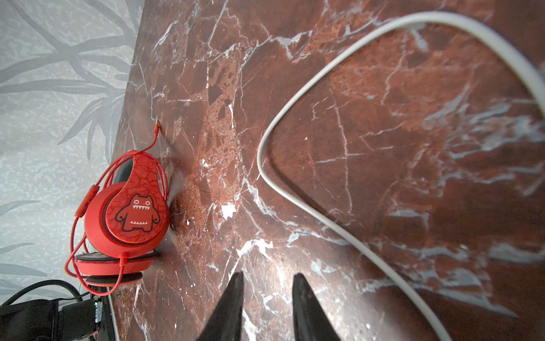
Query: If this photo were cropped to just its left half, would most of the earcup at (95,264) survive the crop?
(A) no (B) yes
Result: B
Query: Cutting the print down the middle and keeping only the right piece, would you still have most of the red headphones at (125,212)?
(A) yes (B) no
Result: B
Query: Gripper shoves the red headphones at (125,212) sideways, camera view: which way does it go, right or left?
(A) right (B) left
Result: B
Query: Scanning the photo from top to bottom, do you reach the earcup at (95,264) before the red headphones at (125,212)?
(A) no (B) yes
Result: A
